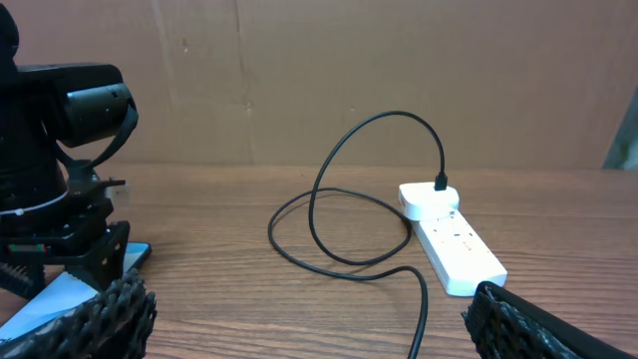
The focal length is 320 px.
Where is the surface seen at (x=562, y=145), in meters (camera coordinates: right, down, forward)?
(0.449, -0.060, 0.584)

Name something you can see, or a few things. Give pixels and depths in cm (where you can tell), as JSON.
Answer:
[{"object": "cable", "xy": [425, 293]}, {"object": "table", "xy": [229, 209], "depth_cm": 49.1}, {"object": "socket", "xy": [454, 244], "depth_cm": 36.3}]

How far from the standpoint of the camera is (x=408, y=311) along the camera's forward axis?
31.4 centimetres

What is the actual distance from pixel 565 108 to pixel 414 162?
10.57 inches

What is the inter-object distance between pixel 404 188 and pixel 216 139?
385 mm

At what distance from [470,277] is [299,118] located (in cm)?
39.8

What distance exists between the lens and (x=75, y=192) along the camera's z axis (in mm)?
316

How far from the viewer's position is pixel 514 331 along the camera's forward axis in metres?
0.075

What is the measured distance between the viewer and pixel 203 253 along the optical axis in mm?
399

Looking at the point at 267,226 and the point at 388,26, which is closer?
the point at 267,226

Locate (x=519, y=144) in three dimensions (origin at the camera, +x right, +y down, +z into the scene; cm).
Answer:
(37.4, -6.3, 59.0)

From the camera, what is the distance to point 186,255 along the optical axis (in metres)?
0.395

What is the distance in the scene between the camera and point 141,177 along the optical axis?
606 millimetres

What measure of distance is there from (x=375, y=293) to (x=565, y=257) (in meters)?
0.239

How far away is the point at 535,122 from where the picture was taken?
0.571 metres

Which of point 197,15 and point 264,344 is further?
point 197,15

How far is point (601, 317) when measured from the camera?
0.994 feet

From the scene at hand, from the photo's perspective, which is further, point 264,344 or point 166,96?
point 166,96
